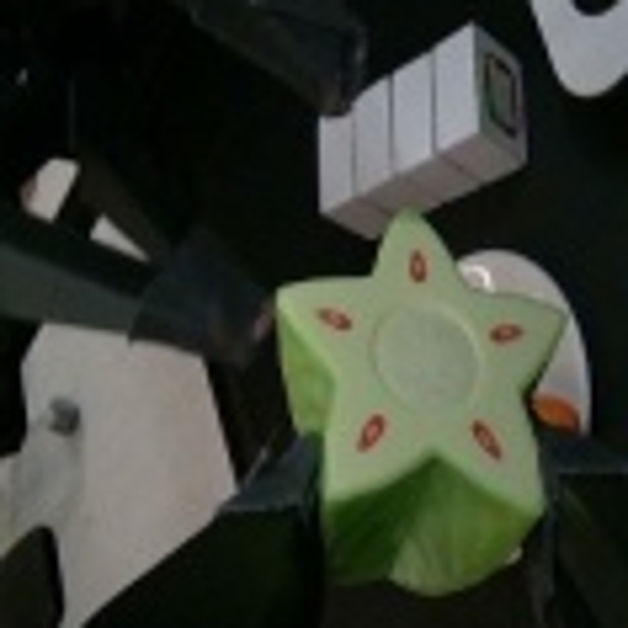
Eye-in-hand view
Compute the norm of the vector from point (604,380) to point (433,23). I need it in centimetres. Approximately 17.6 cm
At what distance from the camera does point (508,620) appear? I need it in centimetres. Approximately 35.9 cm
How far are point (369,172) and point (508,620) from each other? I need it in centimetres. Approximately 17.1 cm
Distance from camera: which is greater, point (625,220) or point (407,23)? Point (407,23)
